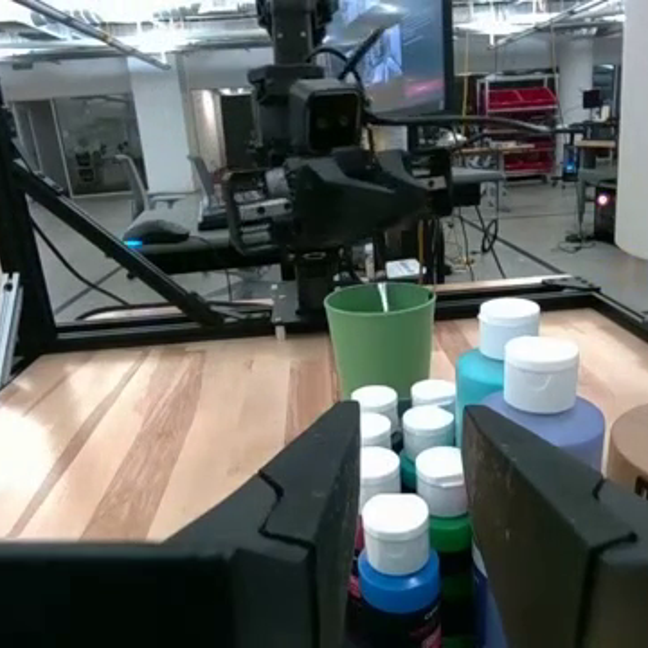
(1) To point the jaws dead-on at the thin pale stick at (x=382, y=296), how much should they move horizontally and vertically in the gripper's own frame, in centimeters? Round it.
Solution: right: 1 cm, down: 9 cm
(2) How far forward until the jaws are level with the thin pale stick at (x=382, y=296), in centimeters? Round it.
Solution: 36 cm
